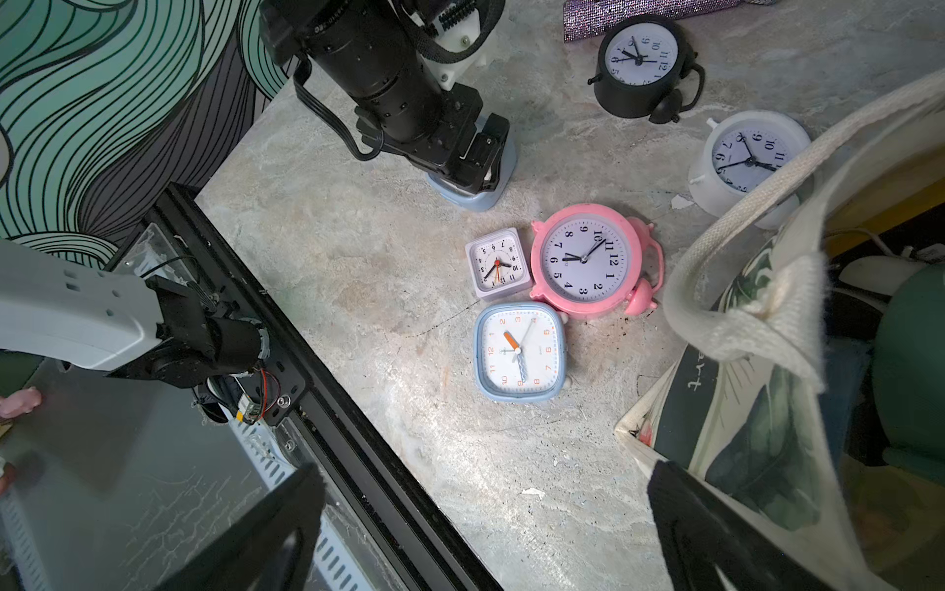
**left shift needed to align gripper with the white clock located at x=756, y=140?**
No

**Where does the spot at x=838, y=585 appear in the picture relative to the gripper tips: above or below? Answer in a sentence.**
The spot at x=838, y=585 appears below the gripper tips in the picture.

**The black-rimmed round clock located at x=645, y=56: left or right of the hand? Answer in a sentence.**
To grasp the black-rimmed round clock located at x=645, y=56, the jaws have to slide right.

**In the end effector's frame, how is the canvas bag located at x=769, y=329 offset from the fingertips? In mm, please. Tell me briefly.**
You'd move 87 mm right, 33 mm up and 23 mm forward.

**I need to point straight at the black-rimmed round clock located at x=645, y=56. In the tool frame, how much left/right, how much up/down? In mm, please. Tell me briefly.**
Move the gripper 170 mm right and 139 mm up.

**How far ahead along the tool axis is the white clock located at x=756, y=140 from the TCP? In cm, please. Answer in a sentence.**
The forward offset of the white clock located at x=756, y=140 from the gripper's fingertips along the gripper's axis is 27.9 cm.

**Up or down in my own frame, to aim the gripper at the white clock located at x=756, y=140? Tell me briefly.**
You'd move up.

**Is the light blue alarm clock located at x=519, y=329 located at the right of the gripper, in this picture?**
Yes

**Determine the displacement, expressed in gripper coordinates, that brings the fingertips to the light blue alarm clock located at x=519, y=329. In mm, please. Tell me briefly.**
It's 38 mm right, 97 mm down and 229 mm forward.

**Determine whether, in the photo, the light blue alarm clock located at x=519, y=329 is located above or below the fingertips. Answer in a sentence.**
The light blue alarm clock located at x=519, y=329 appears above the fingertips in the photo.

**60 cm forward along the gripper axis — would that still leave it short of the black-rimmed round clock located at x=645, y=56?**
No

